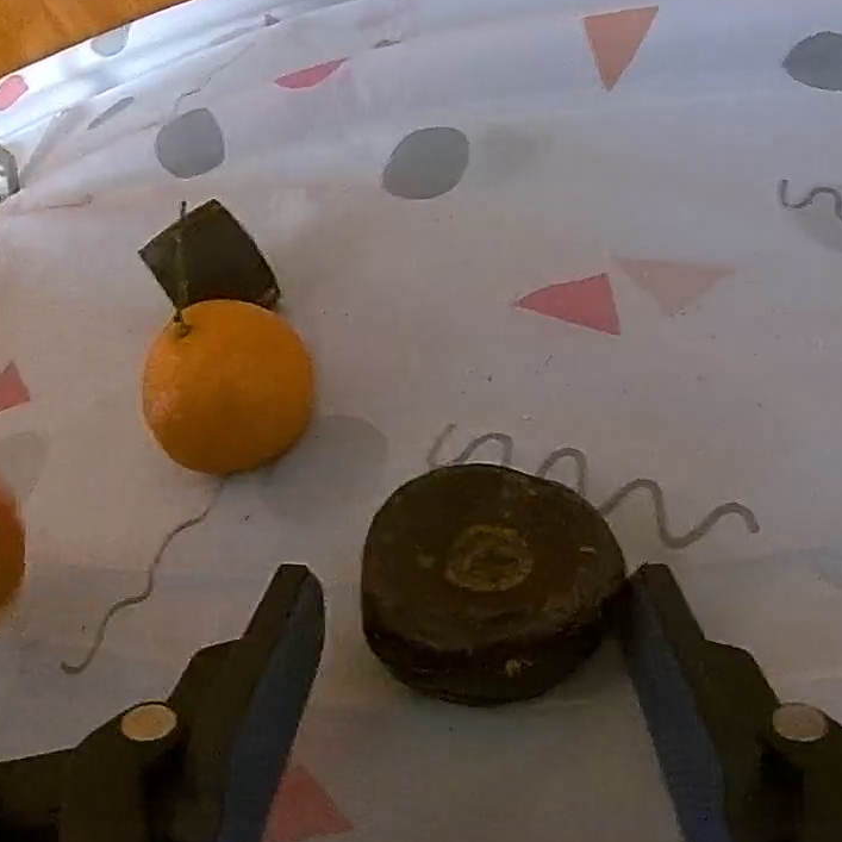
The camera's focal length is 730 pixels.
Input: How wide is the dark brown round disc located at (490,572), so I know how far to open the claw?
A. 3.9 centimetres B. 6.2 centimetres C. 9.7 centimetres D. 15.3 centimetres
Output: A
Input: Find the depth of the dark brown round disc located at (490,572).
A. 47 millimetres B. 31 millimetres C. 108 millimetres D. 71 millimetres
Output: C
